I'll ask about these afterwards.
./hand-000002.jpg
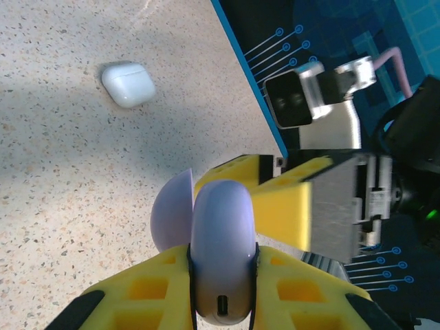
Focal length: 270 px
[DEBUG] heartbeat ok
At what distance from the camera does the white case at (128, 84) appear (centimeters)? About 27 cm.
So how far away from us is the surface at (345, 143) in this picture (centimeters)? About 20 cm.
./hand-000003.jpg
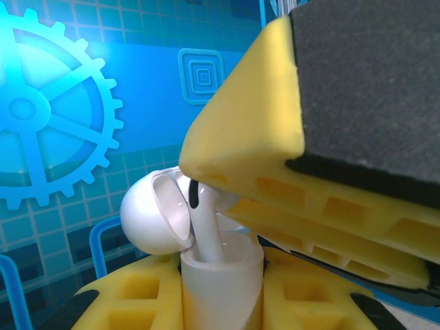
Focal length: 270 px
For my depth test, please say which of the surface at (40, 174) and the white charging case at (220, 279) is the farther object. The surface at (40, 174).
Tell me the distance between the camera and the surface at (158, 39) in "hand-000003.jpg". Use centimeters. About 51 cm.
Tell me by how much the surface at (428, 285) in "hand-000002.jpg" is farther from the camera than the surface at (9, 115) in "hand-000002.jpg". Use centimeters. About 38 cm.
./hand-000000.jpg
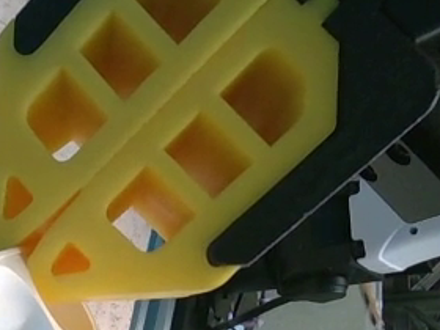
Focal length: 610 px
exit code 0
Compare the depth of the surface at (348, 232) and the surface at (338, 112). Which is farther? The surface at (348, 232).
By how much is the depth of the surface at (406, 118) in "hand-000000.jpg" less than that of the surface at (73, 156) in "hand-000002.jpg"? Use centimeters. 14 cm.
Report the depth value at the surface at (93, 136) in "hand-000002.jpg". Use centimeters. About 25 cm.
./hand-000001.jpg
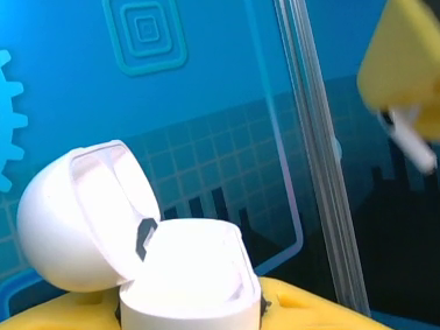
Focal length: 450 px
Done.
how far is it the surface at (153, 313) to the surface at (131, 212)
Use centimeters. About 2 cm.
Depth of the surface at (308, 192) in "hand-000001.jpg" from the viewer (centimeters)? About 79 cm.
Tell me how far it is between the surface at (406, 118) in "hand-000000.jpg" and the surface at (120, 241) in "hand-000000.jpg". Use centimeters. About 4 cm.
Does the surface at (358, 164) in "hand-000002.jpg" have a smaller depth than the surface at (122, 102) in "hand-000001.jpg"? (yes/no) Yes.
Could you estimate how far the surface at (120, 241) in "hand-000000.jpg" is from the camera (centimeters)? About 9 cm.
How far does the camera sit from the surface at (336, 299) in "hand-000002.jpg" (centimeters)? About 6 cm.
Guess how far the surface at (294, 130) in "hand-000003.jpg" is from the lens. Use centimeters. About 4 cm.
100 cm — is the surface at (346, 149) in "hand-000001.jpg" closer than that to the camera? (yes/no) Yes.
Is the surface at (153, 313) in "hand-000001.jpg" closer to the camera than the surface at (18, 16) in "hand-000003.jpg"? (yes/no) Yes.
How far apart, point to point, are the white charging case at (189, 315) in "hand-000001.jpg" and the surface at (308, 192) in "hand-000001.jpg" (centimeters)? About 75 cm.
